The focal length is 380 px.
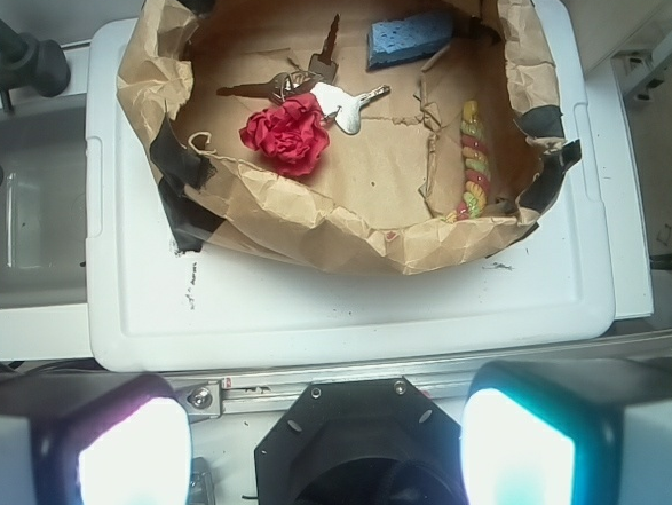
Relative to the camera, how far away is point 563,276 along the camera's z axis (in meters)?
0.328

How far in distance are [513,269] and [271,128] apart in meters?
0.231

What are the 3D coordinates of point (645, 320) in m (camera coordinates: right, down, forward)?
(0.278, 0.060, 0.329)

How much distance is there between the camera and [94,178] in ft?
1.023

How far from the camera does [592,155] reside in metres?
0.335

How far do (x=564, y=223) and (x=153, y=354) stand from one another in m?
0.369

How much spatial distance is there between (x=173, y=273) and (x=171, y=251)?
0.73 inches

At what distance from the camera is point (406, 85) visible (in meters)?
0.325

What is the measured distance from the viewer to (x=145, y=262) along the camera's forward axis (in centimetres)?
30.8

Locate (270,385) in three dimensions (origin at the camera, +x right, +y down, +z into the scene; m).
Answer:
(-0.054, 0.110, 0.308)

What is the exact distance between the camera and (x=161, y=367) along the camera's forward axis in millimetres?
300

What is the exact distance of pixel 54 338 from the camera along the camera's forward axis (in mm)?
315

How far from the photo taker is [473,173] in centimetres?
31.5

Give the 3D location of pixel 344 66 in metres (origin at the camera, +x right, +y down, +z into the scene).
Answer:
(0.007, -0.160, 0.325)

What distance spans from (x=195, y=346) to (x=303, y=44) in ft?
0.894

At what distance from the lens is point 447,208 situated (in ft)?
1.039

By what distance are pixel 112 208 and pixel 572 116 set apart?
1.357ft

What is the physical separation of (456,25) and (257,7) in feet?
0.549
